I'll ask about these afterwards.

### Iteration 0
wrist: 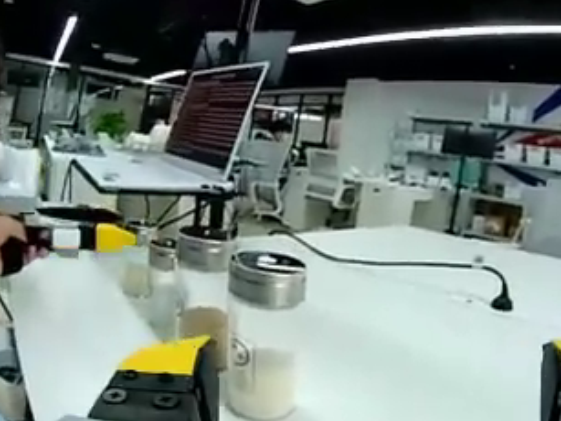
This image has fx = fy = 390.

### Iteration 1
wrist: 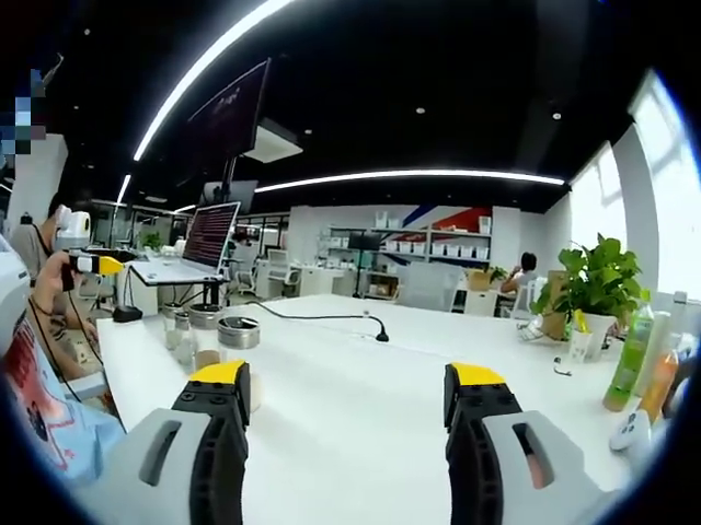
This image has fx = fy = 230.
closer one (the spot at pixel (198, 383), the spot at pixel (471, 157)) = The spot at pixel (198, 383).
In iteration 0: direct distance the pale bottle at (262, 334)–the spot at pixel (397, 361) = 7.5 inches.
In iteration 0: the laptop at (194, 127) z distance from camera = 33.8 inches.
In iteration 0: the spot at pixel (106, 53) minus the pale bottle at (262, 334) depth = 187.7 inches.
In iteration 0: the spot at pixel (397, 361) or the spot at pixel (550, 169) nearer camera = The spot at pixel (397, 361).
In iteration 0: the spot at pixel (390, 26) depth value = 157.1 inches.
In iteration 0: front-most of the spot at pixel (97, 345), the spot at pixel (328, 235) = The spot at pixel (97, 345).
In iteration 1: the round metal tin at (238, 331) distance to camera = 8.8 inches.
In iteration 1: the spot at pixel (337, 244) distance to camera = 215.9 inches.
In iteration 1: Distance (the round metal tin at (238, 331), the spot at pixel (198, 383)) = 6.3 inches.
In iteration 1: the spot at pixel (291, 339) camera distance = 21.2 inches.
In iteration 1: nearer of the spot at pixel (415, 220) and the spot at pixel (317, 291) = The spot at pixel (317, 291).
